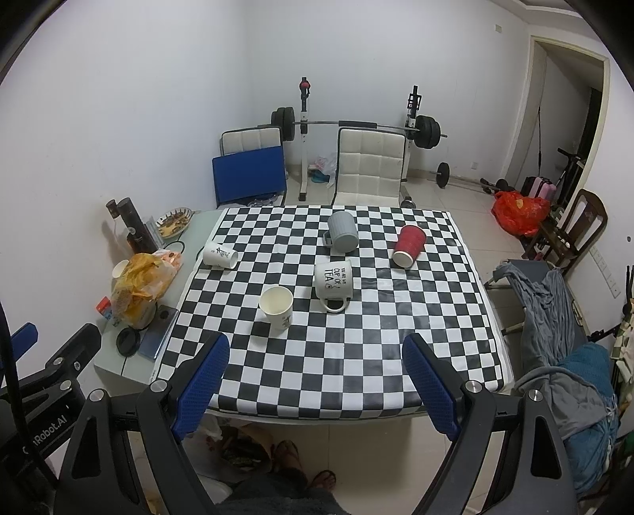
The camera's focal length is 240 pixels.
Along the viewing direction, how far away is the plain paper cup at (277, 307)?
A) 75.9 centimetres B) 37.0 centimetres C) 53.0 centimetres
C
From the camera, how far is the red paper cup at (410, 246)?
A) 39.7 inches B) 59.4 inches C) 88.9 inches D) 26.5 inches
D
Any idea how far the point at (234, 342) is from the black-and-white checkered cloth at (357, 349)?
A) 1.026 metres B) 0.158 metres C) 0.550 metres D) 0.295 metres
D
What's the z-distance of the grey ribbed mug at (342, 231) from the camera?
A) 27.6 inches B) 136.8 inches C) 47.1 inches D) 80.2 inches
A
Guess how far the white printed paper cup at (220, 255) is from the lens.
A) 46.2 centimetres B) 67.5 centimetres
B
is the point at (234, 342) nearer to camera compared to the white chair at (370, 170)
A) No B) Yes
B
